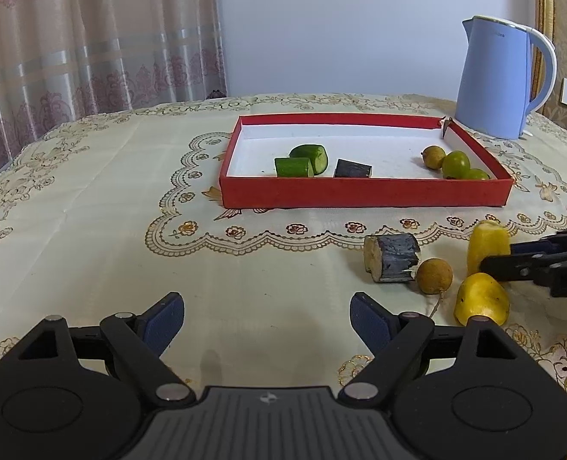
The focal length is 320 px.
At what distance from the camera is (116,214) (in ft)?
0.983

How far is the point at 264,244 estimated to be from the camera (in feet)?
0.862

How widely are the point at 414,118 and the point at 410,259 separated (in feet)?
1.020

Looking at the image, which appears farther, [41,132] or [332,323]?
[41,132]

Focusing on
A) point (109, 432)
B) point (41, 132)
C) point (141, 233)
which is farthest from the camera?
point (41, 132)

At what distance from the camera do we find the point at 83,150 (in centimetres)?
45.4

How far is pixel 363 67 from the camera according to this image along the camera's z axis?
1.105m

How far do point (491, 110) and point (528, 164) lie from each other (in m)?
0.143

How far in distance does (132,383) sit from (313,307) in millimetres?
156

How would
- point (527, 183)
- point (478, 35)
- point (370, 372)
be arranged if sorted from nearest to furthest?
point (370, 372), point (527, 183), point (478, 35)

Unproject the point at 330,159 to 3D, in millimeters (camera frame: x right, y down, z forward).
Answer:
(58, -86, 384)

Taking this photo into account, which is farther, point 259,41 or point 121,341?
point 259,41

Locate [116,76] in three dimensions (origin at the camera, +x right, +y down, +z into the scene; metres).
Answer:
(-0.513, -0.477, 0.815)

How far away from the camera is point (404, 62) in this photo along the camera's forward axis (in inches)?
40.80

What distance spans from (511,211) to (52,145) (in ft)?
2.448

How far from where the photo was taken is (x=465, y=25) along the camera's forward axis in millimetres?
467

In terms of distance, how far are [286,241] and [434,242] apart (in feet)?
0.428

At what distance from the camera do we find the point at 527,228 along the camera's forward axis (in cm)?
27.4

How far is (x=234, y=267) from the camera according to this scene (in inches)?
9.51

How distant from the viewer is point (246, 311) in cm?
20.6

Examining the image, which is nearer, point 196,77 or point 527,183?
point 527,183

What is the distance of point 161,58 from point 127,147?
776 millimetres

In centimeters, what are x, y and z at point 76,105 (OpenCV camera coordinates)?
(-58.8, -35.4, 72.5)
